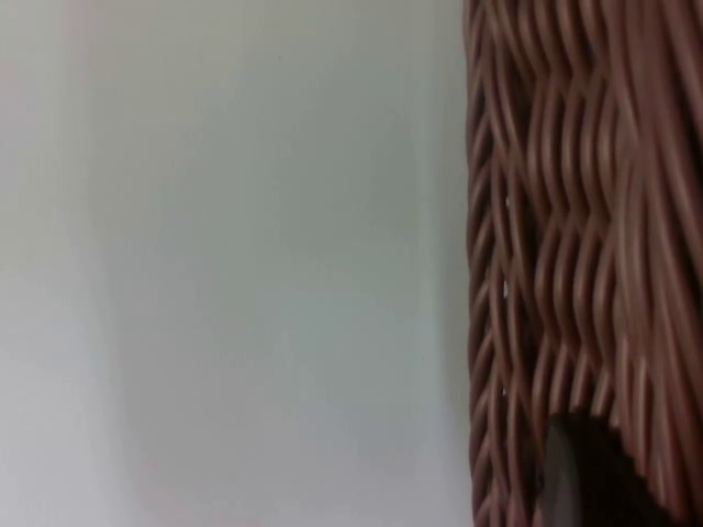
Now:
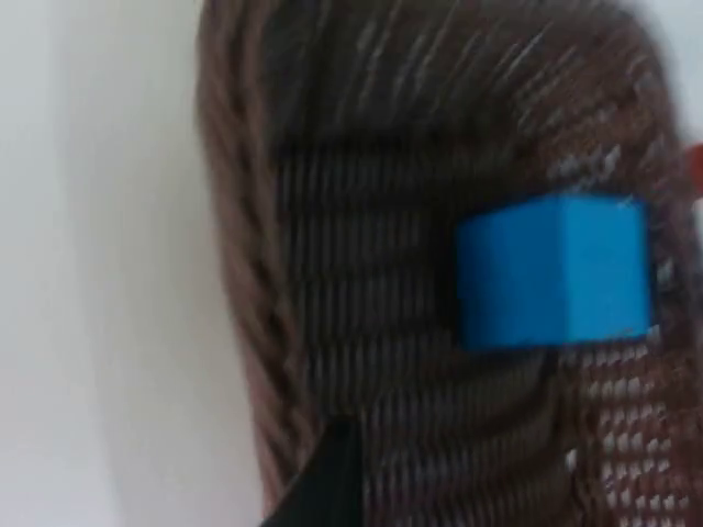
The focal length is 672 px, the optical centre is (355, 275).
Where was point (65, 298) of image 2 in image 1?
out of view
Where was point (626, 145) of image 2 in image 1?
out of view
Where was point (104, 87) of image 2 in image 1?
out of view
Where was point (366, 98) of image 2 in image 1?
out of view
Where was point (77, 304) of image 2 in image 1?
out of view
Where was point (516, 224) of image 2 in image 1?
out of view
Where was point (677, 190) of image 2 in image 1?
out of view
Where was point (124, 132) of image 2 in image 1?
out of view
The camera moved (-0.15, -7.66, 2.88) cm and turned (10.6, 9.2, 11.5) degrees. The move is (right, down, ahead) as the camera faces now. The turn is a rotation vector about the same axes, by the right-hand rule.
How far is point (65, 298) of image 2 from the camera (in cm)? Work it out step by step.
Same point in image 1: out of view, so can't triangulate
Depth by eye ≈ 20.7 cm
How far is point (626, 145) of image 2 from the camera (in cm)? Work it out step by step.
Same point in image 1: out of view, so can't triangulate
Depth by eye ≈ 27.0 cm
